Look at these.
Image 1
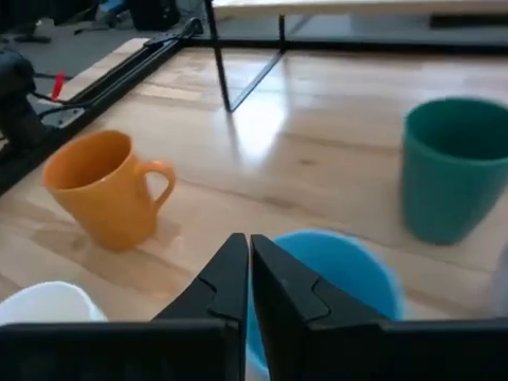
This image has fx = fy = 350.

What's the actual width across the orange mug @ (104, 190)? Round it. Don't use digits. Eight centimetres
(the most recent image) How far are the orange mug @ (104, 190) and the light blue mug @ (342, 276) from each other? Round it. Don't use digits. Twenty centimetres
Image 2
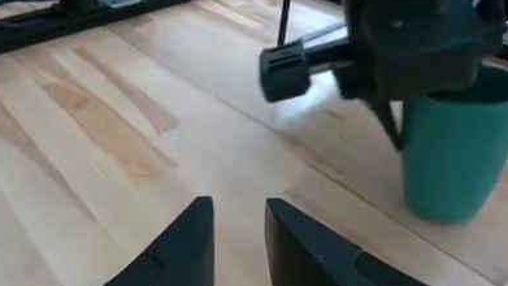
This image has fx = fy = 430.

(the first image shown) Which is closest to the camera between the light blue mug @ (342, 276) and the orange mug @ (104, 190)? The light blue mug
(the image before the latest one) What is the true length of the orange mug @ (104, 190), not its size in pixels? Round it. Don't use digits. Twelve centimetres
